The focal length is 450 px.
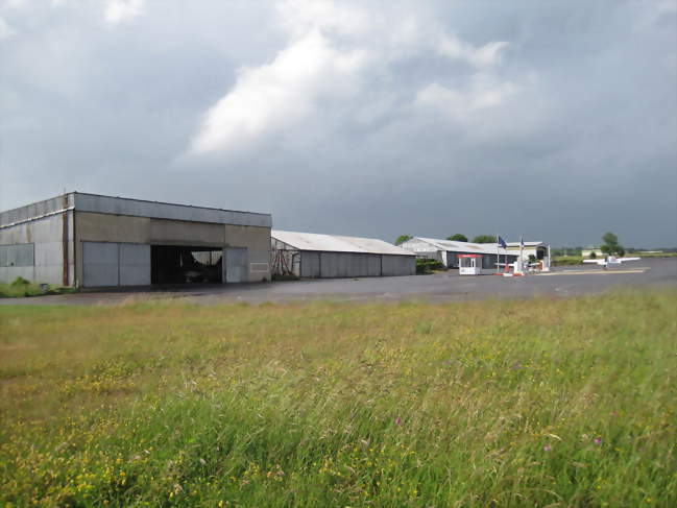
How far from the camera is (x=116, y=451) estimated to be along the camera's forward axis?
341 centimetres

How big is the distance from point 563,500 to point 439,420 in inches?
40.6

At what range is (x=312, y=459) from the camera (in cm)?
333

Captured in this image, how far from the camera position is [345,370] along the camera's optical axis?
5.33 meters

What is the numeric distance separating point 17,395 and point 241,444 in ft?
11.4

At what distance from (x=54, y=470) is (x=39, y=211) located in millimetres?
35533

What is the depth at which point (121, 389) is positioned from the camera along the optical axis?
17.8 ft

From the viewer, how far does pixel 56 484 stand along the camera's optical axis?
304 centimetres

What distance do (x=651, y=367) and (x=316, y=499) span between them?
4773mm

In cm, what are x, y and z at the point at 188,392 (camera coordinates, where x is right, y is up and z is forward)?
(-148, -137, 441)

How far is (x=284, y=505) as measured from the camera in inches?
110

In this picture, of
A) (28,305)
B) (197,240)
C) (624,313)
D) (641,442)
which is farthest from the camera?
(197,240)

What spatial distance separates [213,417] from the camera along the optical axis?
12.2ft

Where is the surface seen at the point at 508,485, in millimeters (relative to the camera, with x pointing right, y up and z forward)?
(1139, -1554, 3000)

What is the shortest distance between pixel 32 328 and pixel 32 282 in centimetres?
2619

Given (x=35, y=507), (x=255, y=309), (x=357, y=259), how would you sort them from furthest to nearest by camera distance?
(x=357, y=259), (x=255, y=309), (x=35, y=507)

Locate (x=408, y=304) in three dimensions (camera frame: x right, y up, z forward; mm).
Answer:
(2381, -1716, 15262)

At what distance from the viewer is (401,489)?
2.84 meters

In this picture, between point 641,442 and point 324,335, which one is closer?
point 641,442

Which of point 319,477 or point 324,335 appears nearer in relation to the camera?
point 319,477

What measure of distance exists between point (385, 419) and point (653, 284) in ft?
77.3

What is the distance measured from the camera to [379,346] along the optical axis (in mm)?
7221

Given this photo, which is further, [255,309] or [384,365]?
[255,309]
